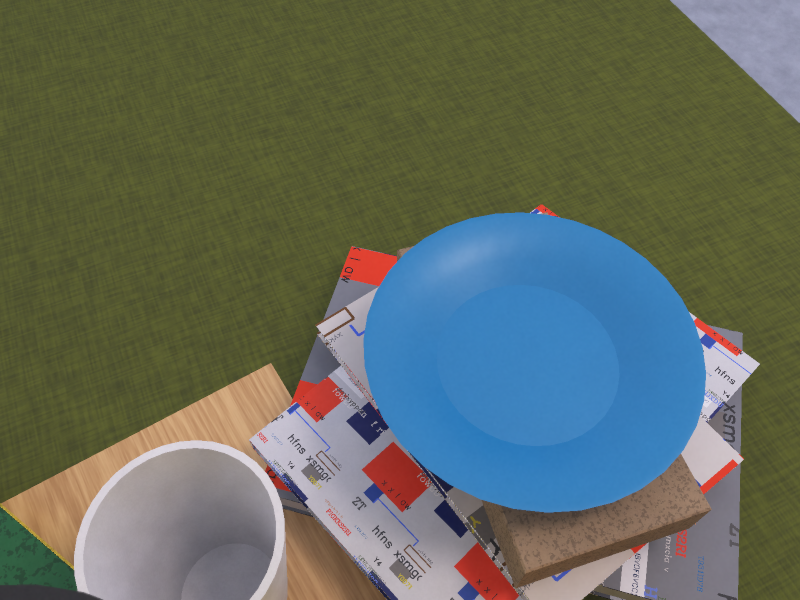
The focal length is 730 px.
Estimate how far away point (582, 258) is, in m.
0.34
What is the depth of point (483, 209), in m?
0.45
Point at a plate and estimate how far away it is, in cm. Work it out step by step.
Position in the image: (534, 362)
Edges: (367, 314), (701, 409)
Span in the image = sqrt((701 - 367)**2 + (409 - 314)**2) = 347 px
Real span ~ 14.0 cm
Distance = focal length * real span / span in the image = 730 * 14.0 / 347 = 29.5 cm
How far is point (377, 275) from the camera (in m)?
0.40
